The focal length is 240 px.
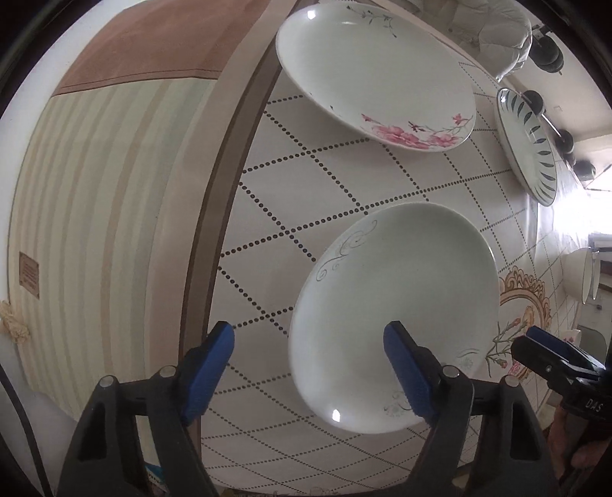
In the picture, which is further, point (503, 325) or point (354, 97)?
point (503, 325)

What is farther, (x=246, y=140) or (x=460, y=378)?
(x=246, y=140)

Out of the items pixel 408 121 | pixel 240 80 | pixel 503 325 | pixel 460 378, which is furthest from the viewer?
pixel 503 325

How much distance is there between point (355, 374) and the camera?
19.3 centimetres

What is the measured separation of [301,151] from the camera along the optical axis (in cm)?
17.3

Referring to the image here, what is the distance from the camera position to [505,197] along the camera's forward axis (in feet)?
0.672

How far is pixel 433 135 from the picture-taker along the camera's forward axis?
170 millimetres

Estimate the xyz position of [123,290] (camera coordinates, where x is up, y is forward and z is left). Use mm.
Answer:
(-27, 161, 163)

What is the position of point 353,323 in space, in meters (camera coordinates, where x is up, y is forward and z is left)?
(-0.053, 0.188, -0.039)

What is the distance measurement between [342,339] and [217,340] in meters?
0.125

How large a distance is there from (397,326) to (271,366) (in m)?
0.122

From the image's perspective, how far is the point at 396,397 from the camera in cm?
19.5

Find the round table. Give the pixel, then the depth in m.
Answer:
(214, 199), 0.167 m

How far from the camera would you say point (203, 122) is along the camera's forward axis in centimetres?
16.0

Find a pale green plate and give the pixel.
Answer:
(394, 317)

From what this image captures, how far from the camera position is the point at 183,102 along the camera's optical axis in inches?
6.11

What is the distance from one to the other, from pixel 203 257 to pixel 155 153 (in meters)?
0.105

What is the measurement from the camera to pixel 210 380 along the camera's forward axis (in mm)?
76

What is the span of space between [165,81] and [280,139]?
0.475 feet
